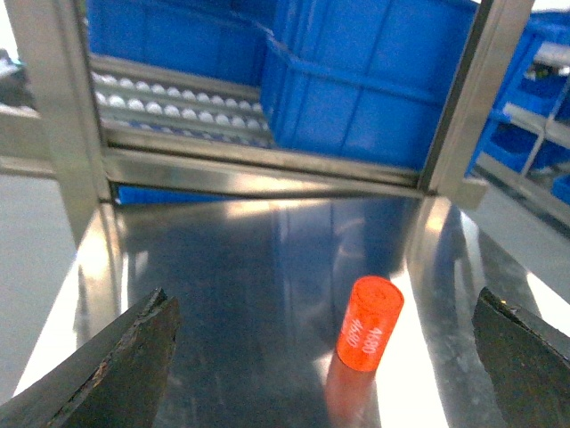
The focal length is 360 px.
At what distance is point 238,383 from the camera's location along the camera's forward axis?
32.7 centimetres

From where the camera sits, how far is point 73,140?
19.47 inches

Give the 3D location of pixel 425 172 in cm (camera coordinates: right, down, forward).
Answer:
(26.3, -9.6, 70.4)

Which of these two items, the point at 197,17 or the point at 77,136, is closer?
the point at 77,136

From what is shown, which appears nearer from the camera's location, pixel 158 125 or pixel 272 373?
pixel 272 373

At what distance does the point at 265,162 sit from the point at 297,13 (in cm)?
27.0

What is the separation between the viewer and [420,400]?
13.02 inches

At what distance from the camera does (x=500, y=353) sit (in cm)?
8.9

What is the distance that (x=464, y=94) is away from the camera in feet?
1.965

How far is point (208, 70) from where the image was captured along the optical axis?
102.6cm

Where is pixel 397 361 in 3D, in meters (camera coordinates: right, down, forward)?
(0.109, 0.144, 0.365)

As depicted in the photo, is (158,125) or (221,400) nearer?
(221,400)

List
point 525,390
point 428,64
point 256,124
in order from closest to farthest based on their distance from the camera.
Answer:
point 525,390 → point 428,64 → point 256,124

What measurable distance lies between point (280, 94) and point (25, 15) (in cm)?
41.8

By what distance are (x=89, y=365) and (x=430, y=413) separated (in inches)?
13.20

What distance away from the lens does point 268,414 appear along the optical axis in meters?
0.306

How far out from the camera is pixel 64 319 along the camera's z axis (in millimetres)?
369

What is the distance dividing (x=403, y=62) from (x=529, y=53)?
9.80 inches

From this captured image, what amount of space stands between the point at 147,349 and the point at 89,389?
1.8 centimetres

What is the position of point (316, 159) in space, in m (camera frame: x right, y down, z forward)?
(0.046, -0.115, 0.659)

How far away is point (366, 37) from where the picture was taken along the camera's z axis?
612 mm

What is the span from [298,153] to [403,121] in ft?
0.748

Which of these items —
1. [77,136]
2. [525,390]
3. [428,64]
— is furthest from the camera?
[428,64]
